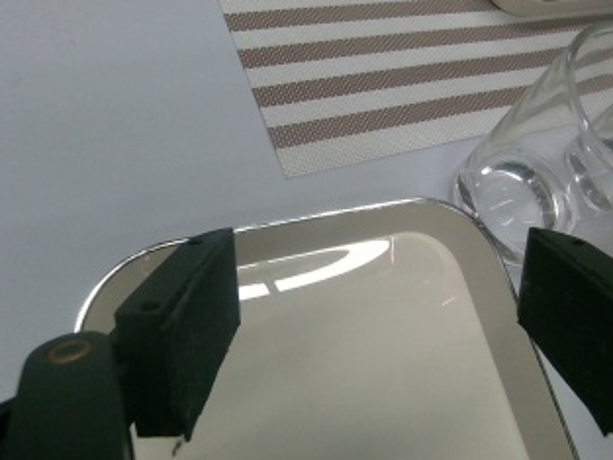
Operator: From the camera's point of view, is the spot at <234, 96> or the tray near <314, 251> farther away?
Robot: The farther one is the spot at <234, 96>.
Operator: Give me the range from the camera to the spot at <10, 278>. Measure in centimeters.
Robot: It's 15.5 centimeters away.
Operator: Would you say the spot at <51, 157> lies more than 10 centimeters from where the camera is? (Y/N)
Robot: Y.
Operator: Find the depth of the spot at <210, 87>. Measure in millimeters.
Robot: The spot at <210, 87> sits about 197 millimeters away.
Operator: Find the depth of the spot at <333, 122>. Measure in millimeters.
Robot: The camera is 204 millimeters from the spot at <333, 122>.
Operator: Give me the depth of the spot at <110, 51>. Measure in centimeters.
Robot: 19.4 centimeters.
